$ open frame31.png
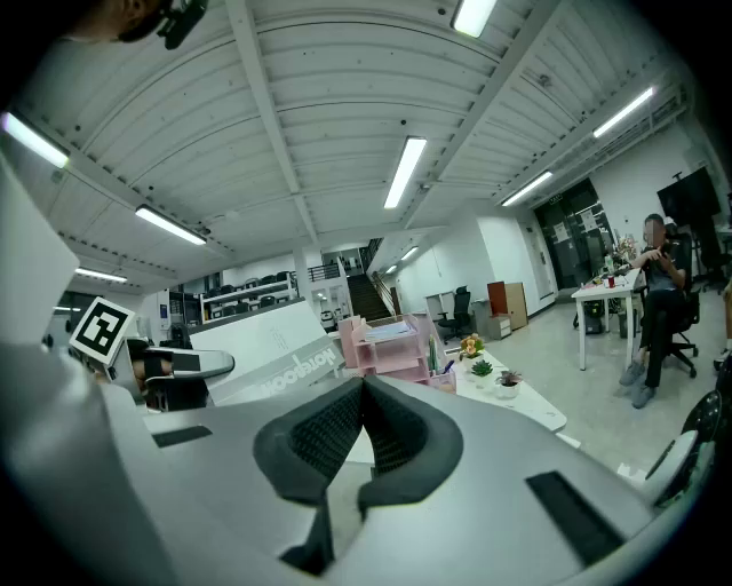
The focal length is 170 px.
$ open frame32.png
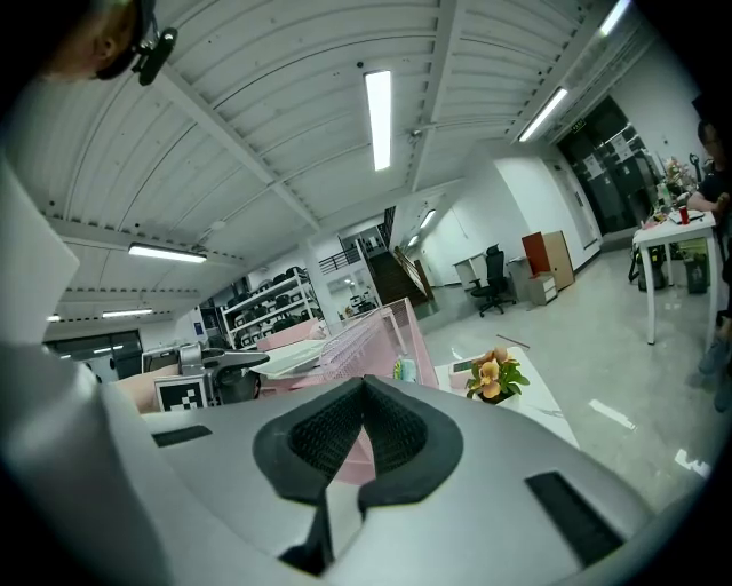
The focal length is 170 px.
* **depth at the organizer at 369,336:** 1.3 feet
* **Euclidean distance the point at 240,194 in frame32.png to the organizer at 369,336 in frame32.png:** 8.3 feet
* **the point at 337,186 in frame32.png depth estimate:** 8.2 feet
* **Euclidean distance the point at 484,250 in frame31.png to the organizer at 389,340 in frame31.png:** 11.6 feet
